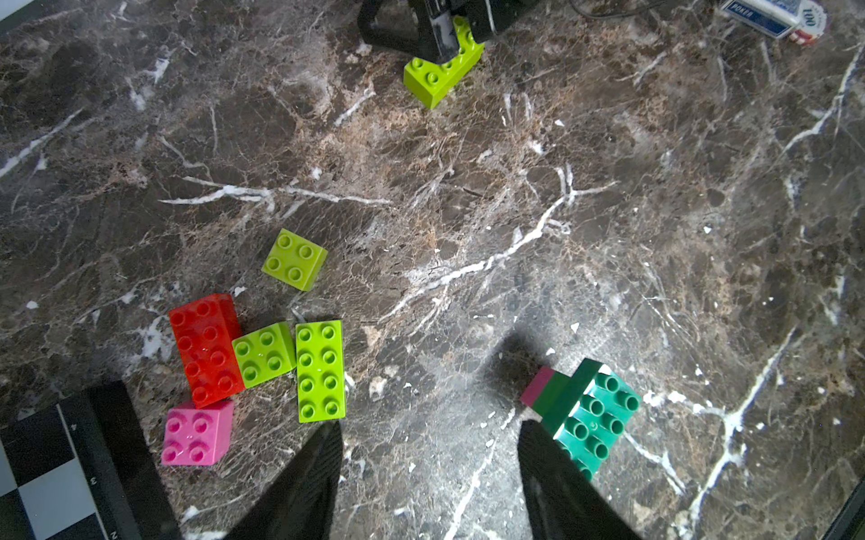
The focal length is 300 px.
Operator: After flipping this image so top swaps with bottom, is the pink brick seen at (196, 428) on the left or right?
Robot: left
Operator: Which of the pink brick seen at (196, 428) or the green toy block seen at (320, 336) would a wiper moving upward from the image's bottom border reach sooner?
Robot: the pink brick
